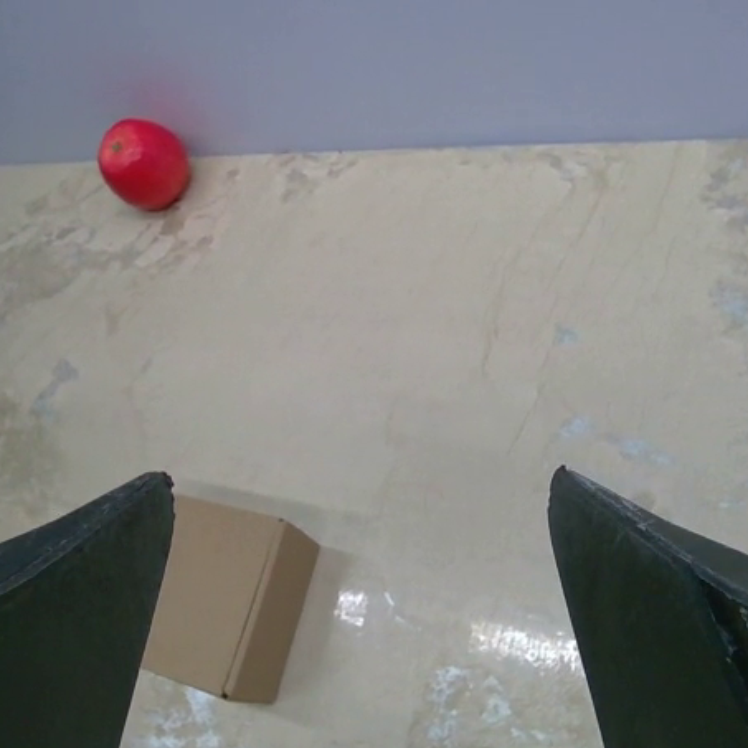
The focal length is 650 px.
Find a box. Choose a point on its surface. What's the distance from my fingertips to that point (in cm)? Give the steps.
Where the fingertips would meet: at (357, 484), depth ≈ 14.9 cm
Box: at (238, 577), depth ≈ 37.3 cm
Forward = object depth - fingertip depth = 37.3 - 14.9 = 22.4 cm
Right of the fingertips ≈ -7.0 cm
Down from the fingertips ≈ 8.0 cm
Total distance = √(forward² + right² + down²) = √(22.4² + (-7.0)² + 8.0²) = 24.8 cm
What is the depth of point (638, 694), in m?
0.101
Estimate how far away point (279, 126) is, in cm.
57.8
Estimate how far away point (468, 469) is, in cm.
42.8
